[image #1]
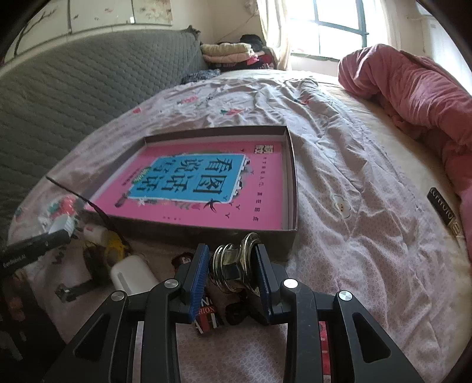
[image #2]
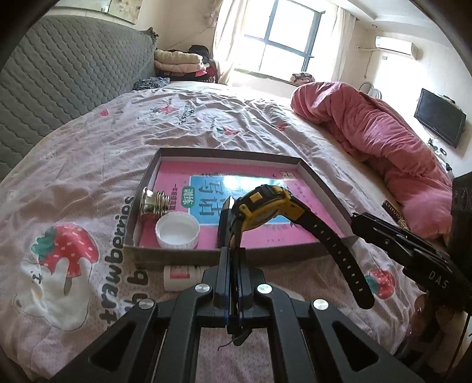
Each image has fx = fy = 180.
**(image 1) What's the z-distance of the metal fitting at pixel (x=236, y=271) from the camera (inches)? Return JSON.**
{"result_in": 3.9}

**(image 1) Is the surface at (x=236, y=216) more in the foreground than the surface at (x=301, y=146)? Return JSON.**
{"result": true}

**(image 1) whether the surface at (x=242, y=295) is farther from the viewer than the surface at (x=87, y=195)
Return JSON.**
{"result": false}

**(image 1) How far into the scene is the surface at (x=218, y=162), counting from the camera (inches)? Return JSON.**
{"result_in": 10.7}

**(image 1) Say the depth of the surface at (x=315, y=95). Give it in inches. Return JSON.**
{"result_in": 17.1}

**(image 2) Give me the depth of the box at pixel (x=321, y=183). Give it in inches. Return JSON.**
{"result_in": 12.3}

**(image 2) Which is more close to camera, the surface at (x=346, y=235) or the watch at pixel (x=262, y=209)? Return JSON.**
{"result": "watch at pixel (x=262, y=209)"}

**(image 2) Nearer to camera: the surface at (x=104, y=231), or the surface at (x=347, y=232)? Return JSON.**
{"result": "surface at (x=104, y=231)"}

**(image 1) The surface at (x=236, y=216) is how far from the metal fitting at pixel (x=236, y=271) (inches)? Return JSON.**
{"result_in": 3.6}

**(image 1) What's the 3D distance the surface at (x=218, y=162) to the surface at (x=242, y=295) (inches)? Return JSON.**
{"result_in": 7.8}

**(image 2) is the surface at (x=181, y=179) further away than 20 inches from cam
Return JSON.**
{"result": false}

